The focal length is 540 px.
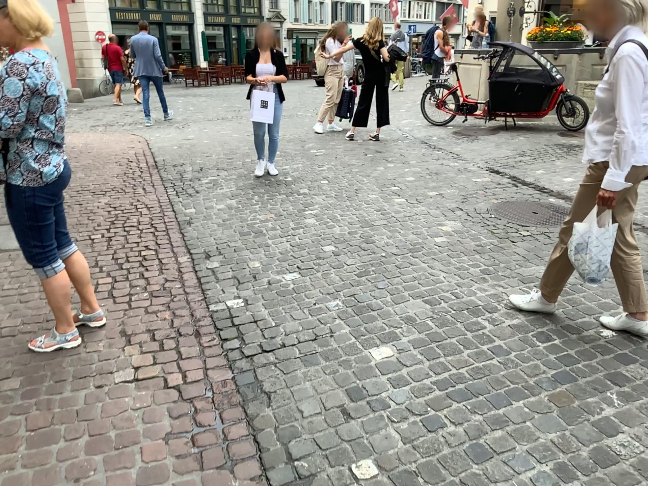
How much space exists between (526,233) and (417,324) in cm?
168

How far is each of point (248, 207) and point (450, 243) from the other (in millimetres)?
1901

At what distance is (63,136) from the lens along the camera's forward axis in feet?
8.09

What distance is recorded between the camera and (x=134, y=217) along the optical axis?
4.76 metres

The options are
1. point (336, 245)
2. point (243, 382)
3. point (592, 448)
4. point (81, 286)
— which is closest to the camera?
point (592, 448)

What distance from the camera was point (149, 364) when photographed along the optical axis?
2582 mm

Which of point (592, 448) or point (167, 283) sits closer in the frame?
point (592, 448)

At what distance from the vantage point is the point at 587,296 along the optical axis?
293 centimetres

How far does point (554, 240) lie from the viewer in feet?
12.7

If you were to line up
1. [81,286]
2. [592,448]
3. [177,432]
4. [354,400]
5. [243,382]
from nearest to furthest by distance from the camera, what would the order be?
[592,448], [177,432], [354,400], [243,382], [81,286]

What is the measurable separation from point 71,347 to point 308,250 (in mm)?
1709

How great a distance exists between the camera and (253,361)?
2.60m

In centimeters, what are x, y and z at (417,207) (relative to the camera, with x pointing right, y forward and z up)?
(86, 465, 31)

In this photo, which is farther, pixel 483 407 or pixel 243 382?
pixel 243 382

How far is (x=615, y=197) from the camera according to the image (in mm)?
2342

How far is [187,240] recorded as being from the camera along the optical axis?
4.19 m

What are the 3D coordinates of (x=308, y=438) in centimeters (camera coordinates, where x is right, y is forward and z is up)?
(-4, 209, -75)

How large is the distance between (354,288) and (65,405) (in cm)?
165

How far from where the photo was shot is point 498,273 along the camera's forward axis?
332 centimetres

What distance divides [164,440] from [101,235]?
2.67 metres

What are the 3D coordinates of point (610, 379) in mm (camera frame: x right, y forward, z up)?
(1237, 2285, -579)

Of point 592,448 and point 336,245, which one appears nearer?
point 592,448

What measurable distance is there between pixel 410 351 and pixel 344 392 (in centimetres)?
42
